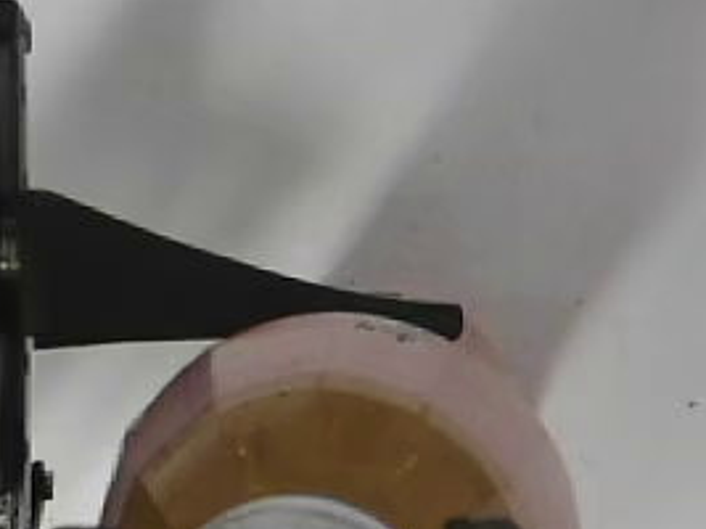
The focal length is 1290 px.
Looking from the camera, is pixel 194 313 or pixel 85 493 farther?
pixel 85 493

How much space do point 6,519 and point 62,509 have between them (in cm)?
15.2

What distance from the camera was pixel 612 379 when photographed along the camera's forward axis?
0.314 metres

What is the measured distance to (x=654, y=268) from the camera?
12.27 inches

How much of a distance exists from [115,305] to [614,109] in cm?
16.1

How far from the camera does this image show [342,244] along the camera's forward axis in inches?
12.63

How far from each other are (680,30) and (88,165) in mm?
147

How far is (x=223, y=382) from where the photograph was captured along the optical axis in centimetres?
15.5

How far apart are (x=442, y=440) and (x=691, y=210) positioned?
0.590 ft

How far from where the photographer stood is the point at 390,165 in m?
0.319

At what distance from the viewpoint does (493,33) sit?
1.034 ft

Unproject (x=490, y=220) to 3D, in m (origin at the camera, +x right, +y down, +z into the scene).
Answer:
(0.033, -0.010, 0.316)

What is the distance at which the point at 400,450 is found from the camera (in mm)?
144

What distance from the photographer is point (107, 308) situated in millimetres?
190

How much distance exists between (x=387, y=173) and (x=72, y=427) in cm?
10.3

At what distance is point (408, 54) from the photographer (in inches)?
12.51

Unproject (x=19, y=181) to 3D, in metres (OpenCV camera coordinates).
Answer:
(-0.052, -0.013, 0.202)

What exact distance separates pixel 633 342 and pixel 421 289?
2.04 inches

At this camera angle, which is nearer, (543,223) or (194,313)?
(194,313)

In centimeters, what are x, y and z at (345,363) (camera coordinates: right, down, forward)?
(-0.1, 1.2, 15.4)
